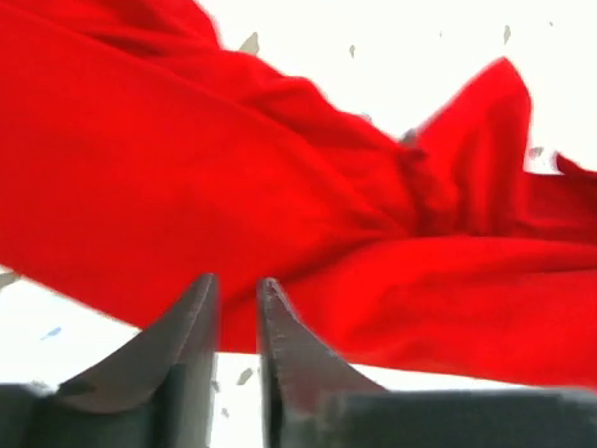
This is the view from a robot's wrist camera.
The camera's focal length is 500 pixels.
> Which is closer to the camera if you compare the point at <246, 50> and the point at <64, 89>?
The point at <64, 89>.
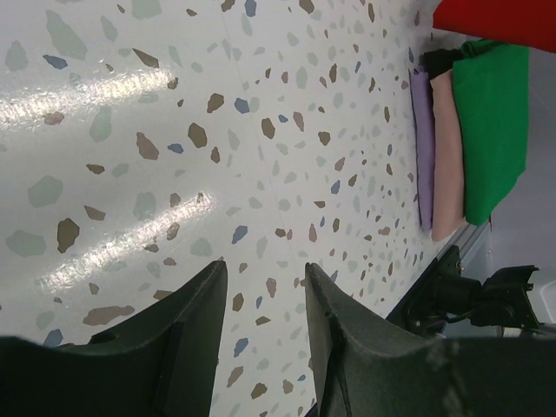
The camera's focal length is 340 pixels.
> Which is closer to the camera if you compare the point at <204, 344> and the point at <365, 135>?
The point at <204, 344>.
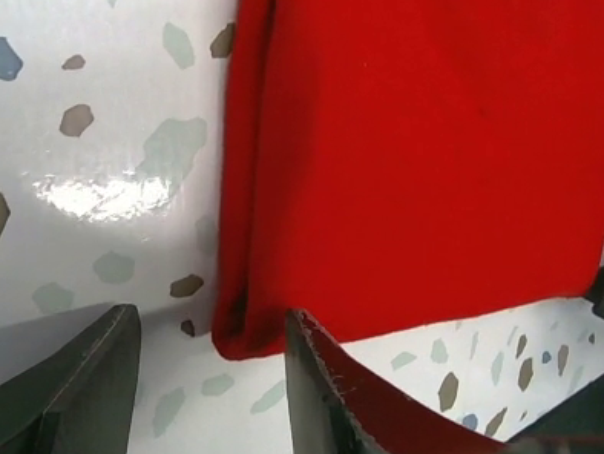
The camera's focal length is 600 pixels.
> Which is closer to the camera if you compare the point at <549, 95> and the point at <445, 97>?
The point at <445, 97>.
